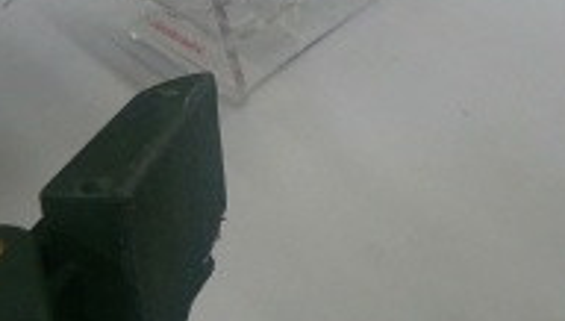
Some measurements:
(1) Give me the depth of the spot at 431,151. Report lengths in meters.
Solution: Seen from the camera, the spot at 431,151 lies at a depth of 0.233 m.
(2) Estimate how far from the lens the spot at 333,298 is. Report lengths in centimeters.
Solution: In camera coordinates, the spot at 333,298 has a depth of 20.2 cm.
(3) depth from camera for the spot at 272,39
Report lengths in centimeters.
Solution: The distance from the camera to the spot at 272,39 is 26.2 cm.
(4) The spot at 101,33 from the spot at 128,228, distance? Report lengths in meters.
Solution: In the real scene, the spot at 101,33 and the spot at 128,228 are separated by 0.254 m, point to point.
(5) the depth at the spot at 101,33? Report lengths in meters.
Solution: The spot at 101,33 lies at roughly 0.310 m from the camera.
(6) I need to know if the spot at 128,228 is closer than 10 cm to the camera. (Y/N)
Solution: Y
